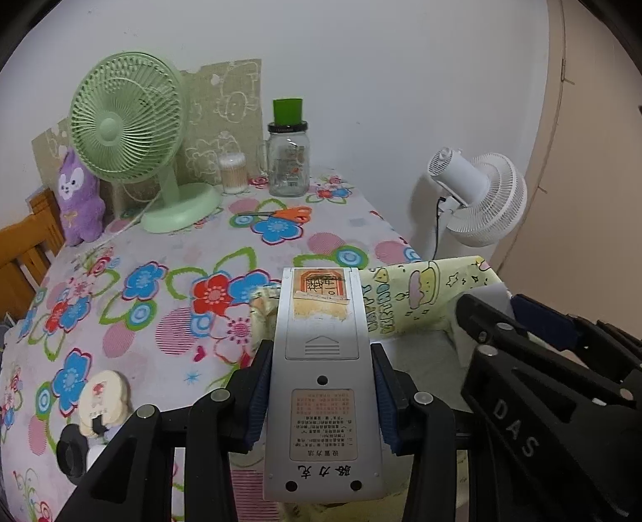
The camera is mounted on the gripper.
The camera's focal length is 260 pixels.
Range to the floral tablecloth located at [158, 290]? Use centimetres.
28.6 centimetres
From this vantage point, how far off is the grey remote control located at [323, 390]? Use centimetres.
9.2 centimetres
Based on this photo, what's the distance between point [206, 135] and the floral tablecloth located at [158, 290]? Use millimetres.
361 millimetres
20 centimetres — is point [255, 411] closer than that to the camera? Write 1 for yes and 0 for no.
1
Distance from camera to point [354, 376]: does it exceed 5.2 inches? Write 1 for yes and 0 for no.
0
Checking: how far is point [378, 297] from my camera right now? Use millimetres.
185 millimetres
